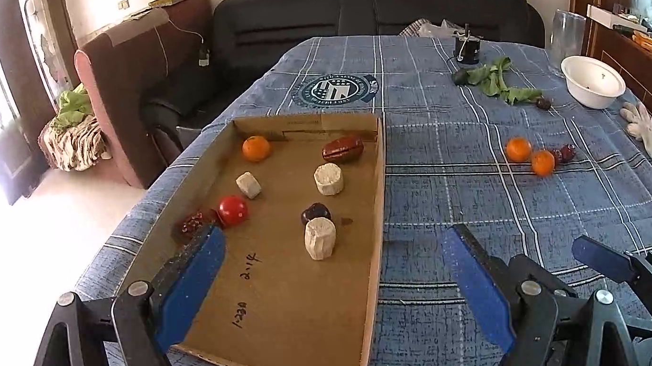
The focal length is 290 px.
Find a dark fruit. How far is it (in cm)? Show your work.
Position in the image: (315, 211)
Edges: (300, 217), (328, 209)
Size in the image = √((328 - 300)² + (217 - 209)²) = 29 px
True size ≈ 2.6 cm
Distance = focal length · true size / size in the image = 290 · 2.6 / 29 = 26.0 cm
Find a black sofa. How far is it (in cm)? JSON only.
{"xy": [365, 15], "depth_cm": 131.8}
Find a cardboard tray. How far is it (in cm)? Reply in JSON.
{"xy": [289, 337], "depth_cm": 18.0}
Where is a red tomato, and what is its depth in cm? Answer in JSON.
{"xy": [233, 210], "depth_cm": 26.4}
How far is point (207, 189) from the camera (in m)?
0.320
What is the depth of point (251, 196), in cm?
29.6
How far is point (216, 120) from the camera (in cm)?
45.4
